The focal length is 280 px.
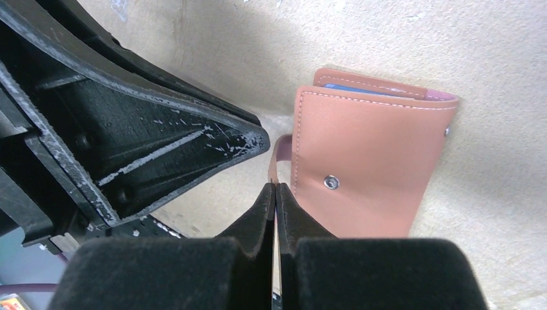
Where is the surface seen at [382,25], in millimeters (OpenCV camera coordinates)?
(51, -67, 139)

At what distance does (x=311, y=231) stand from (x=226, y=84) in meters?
0.13

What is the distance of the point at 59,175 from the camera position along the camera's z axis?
10.3 centimetres

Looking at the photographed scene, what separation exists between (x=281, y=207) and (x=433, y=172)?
0.10 meters

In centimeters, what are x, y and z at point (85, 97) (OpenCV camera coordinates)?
(-7.3, -2.4, 10.4)

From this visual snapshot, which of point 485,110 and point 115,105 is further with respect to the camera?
point 485,110

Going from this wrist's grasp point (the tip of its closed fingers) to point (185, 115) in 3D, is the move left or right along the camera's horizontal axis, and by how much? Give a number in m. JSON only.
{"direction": "left", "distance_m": 0.039}

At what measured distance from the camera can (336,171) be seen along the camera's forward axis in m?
0.16

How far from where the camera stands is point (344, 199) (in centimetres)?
16.4

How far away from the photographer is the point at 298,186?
171 millimetres

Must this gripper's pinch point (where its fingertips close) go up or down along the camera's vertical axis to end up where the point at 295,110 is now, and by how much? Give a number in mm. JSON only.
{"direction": "up", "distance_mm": 42}

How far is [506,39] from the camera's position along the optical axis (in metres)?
0.12

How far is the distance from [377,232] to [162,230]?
0.21 meters

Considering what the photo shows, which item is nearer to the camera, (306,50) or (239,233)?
(239,233)

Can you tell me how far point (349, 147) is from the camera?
14.9cm

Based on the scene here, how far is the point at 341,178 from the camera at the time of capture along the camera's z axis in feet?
0.52

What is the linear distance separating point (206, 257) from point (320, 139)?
127 mm

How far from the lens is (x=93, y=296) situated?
0.03 metres

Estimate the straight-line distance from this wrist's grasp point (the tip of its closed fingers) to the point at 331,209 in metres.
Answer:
0.04

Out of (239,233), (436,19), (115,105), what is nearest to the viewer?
(239,233)

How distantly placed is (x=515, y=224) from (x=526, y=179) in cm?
2.8

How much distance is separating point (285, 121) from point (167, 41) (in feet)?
0.32

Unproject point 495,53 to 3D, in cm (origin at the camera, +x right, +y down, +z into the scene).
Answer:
(9.9, -4.9, 12.6)

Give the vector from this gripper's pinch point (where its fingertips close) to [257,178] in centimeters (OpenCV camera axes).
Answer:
(-1.5, -0.1, 5.9)

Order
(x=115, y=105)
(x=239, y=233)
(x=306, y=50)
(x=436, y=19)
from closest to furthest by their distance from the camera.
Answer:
1. (x=239, y=233)
2. (x=115, y=105)
3. (x=436, y=19)
4. (x=306, y=50)

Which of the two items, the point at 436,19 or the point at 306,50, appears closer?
the point at 436,19

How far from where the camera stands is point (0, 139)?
9.1cm
